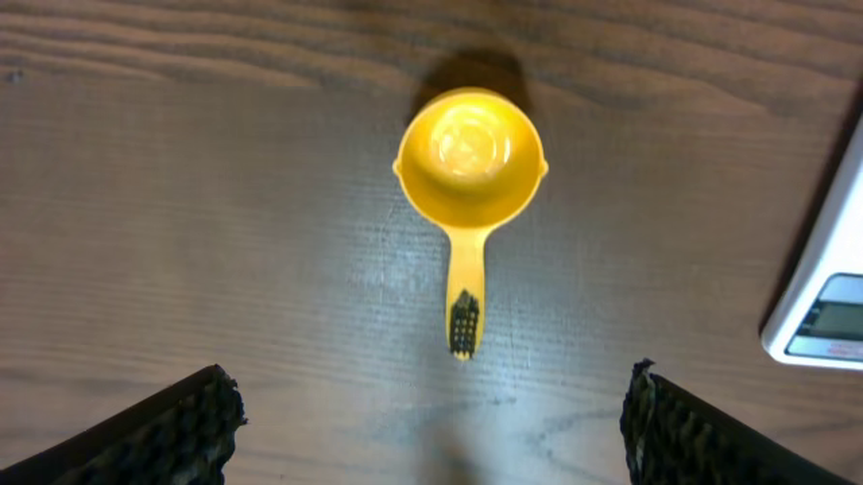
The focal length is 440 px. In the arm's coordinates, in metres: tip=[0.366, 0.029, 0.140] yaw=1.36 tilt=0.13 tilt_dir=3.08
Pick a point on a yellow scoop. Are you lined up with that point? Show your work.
Yellow scoop: pixel (469, 154)
Spot straight below the gripper: (438, 232)
Gap right in the picture ≈ 0.015 m
Gap up in the picture ≈ 0.034 m
Picture right, in the arm's axes = (cos(yaw), sin(yaw)) = (cos(1.36), sin(1.36)) = (0.209, 0.978)
Picture up, in the arm's axes = (-sin(yaw), cos(yaw)) = (-0.978, 0.209)
Move = gap right * picture right + gap up * picture up = 0.015 * (0.209, 0.978) + 0.034 * (-0.978, 0.209) = (-0.030, 0.022) m
Target = tip + move = (0.366, 0.029) + (-0.030, 0.022) = (0.336, 0.051) m
Distance to move = sqrt((-0.030)^2 + 0.022^2) = 0.037 m
Lined up (within 0.02 m)? 0.037 >= 0.02, so no
